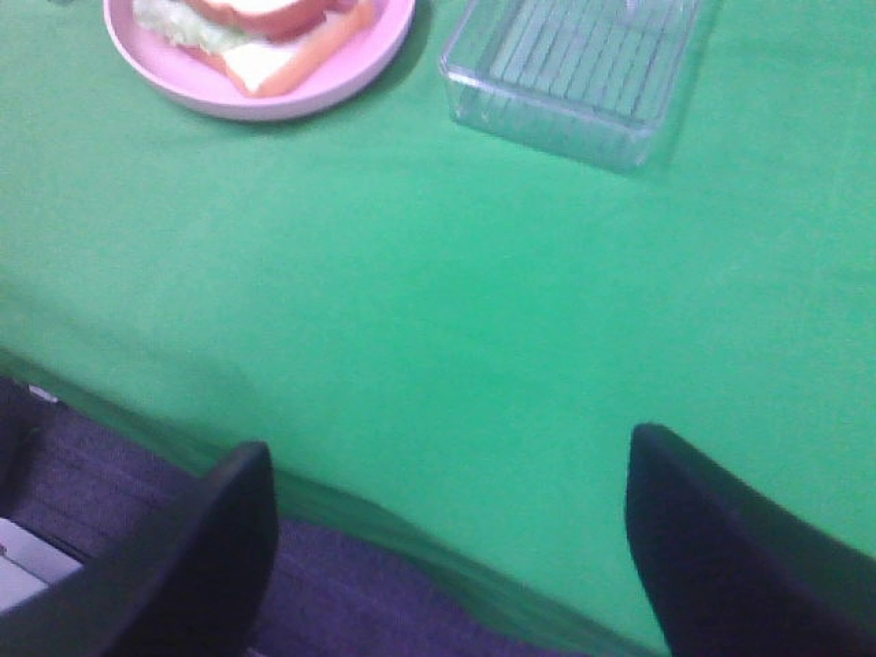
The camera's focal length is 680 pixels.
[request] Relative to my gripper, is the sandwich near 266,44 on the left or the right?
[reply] left
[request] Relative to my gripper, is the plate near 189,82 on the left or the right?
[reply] left
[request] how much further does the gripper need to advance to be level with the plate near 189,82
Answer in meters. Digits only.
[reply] 0.362
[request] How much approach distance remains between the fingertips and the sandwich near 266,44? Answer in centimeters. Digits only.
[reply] 36.3
